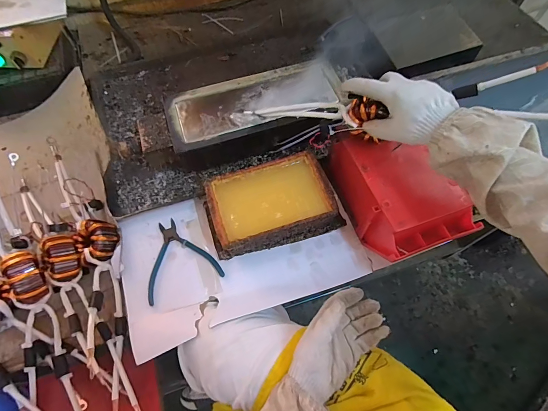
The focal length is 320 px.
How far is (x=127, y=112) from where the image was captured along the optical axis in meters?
0.71

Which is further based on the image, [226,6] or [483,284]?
[483,284]

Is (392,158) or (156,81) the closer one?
(392,158)

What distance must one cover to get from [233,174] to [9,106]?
1.909ft

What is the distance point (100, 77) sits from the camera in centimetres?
75.4

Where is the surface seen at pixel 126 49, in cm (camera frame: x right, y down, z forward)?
(-37.3, -39.5, 81.5)

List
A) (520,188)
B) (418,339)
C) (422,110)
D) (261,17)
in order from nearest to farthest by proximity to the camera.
(520,188) → (422,110) → (261,17) → (418,339)

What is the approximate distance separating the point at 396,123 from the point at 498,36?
2.132 feet

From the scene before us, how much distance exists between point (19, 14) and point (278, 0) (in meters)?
0.61

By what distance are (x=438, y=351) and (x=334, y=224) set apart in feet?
3.08

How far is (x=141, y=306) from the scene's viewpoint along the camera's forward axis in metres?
0.53

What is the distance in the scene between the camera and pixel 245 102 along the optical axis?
0.60 m

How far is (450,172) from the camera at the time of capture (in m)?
0.43

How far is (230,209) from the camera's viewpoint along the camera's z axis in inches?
21.23

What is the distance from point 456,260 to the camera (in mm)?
1352

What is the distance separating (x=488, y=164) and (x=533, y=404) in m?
1.24

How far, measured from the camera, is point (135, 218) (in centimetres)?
58.7

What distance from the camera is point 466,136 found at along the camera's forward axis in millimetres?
367

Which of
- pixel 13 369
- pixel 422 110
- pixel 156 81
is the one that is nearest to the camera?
pixel 422 110

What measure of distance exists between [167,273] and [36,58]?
22.15 inches

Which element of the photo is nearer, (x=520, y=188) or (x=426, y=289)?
(x=520, y=188)

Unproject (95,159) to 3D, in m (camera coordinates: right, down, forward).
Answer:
(-0.347, -0.090, 0.626)

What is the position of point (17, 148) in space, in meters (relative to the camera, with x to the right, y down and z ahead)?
(-0.560, -0.123, 0.703)
